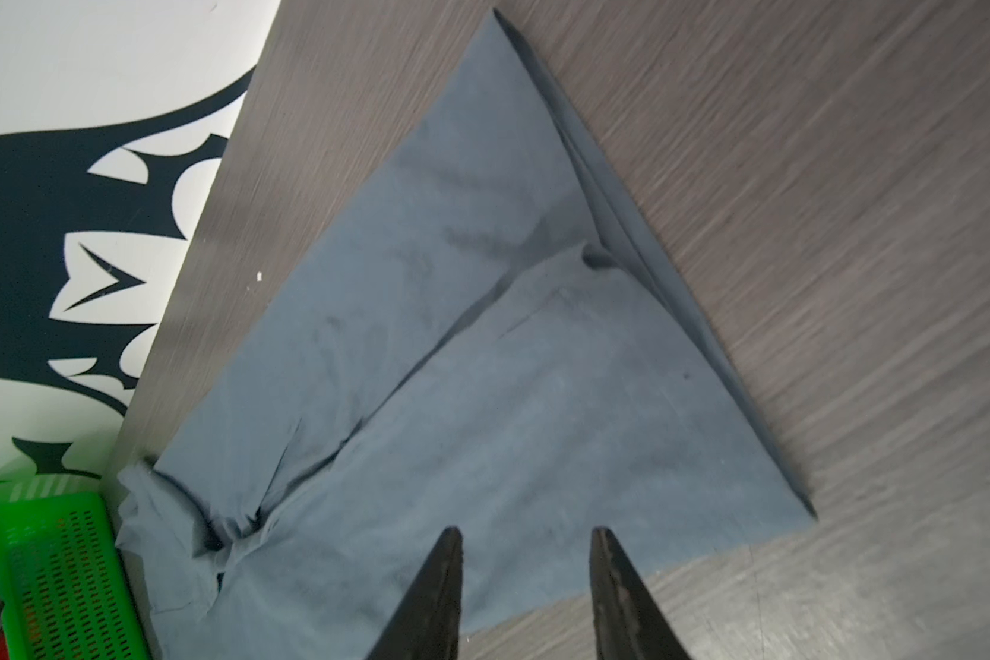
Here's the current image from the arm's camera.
the fabric located at x=480, y=372 forward separation from fingertips along the gripper's axis ... 11.4 cm.
left or right from the gripper to the fabric located at x=480, y=372 ... Left.
